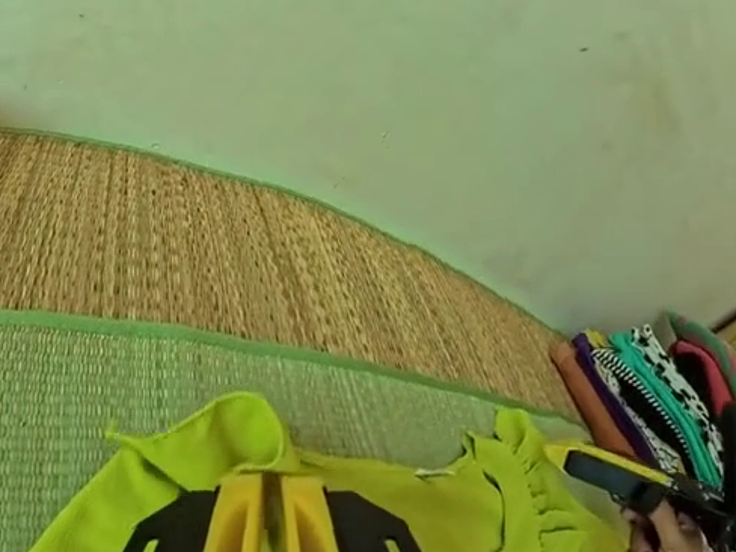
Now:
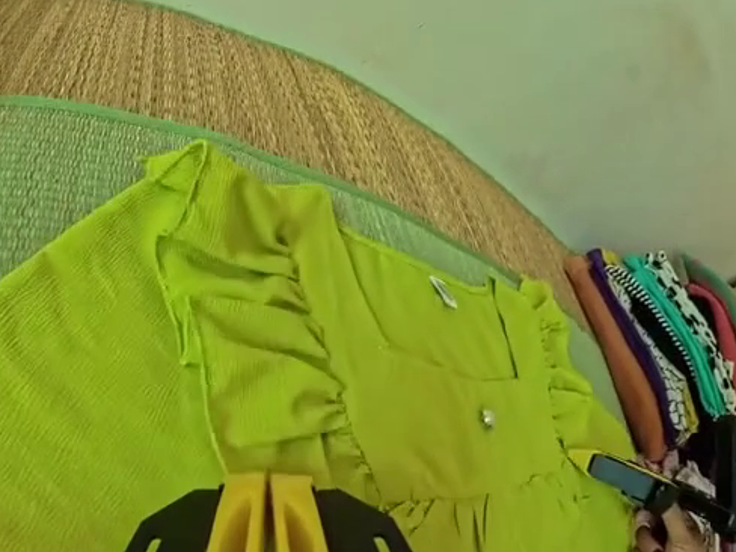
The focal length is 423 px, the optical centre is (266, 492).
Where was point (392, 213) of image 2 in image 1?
[366, 373]
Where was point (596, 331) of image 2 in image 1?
[587, 418]
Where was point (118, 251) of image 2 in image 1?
[88, 510]
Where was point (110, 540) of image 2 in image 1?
out of view
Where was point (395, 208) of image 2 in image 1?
[369, 365]
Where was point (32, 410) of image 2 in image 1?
out of view
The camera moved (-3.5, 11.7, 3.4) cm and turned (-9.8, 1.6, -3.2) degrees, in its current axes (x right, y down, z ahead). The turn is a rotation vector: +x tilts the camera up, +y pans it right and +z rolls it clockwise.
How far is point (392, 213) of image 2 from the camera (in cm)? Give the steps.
Same point in image 1: (366, 373)
Lens distortion: too large to triangulate
Estimated depth ≈ 43.9 cm
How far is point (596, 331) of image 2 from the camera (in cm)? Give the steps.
Same point in image 1: (587, 418)
Lens distortion: too large to triangulate
Estimated depth ≈ 84.4 cm
